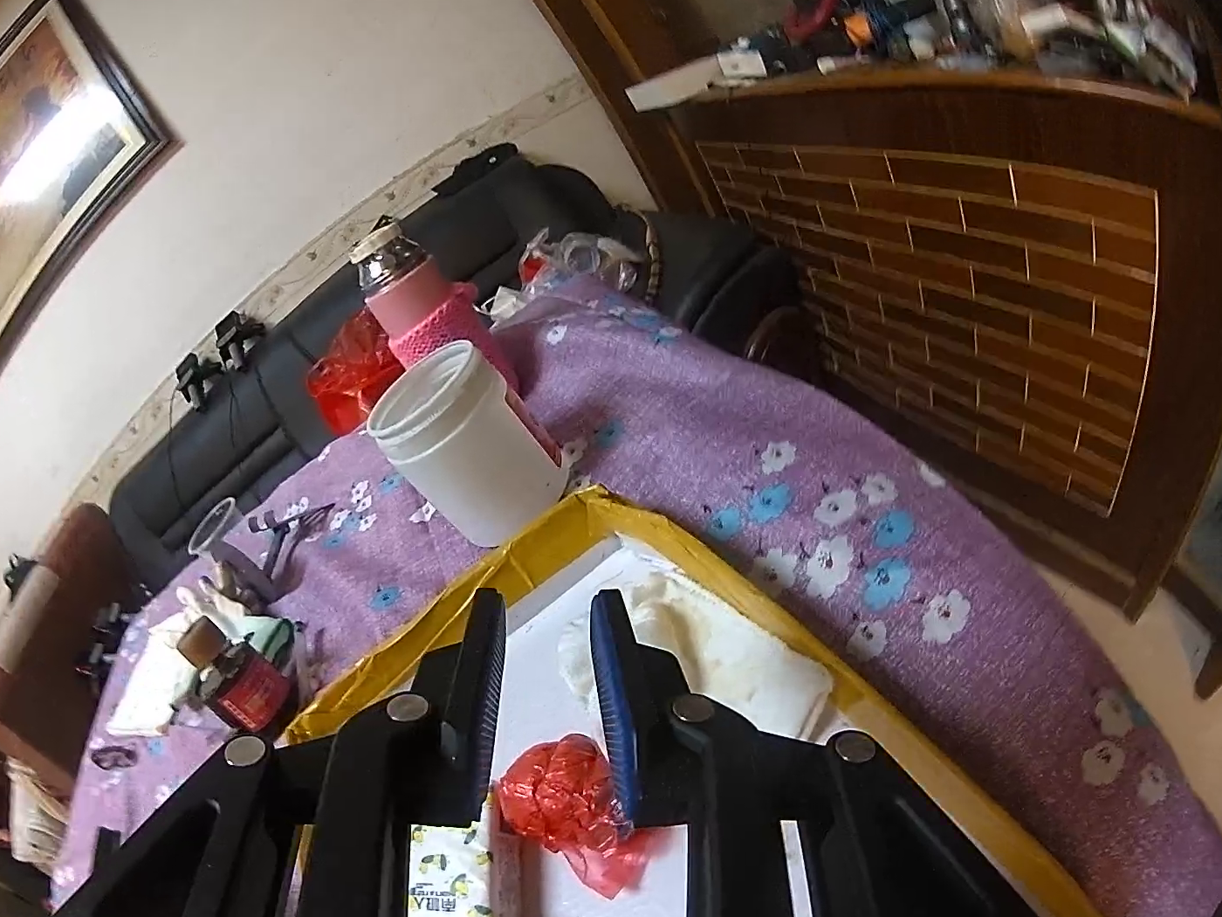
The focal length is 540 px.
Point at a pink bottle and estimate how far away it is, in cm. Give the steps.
Position in the image: (425, 312)
Edge pixels: (390, 338), (474, 292)
Size in pixels = sqrt((474 - 390)**2 + (338 - 292)**2) = 96 px
Real size ~ 7.8 cm
Depth = focal length * real size / size in pixels = 540 * 7.8 / 96 = 43.9 cm
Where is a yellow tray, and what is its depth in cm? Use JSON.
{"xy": [590, 517], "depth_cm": 27.0}
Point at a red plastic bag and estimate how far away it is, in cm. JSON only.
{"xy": [556, 797], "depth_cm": 16.9}
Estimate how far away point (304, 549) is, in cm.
47.7
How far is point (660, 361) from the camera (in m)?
0.352
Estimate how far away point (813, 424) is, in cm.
25.4
